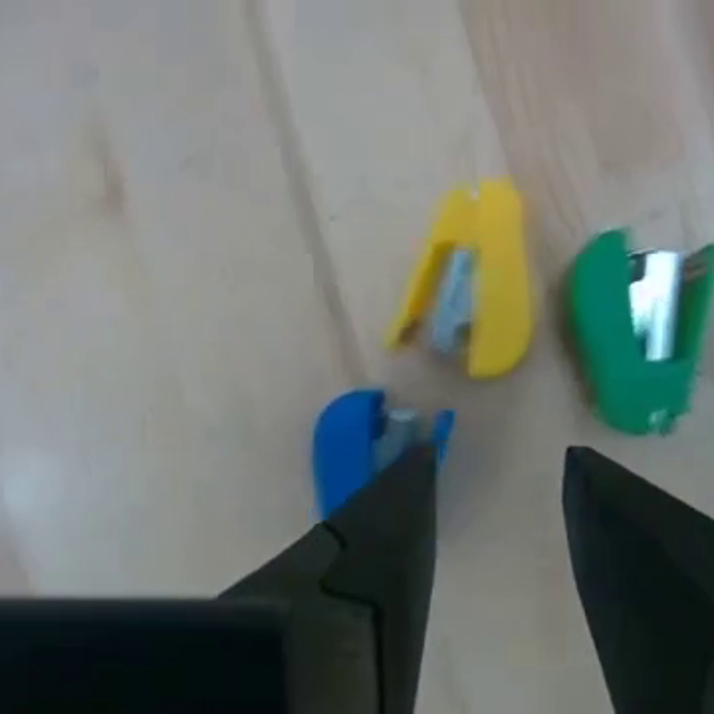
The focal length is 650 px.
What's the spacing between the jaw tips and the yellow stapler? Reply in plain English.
Looks like 4 centimetres.
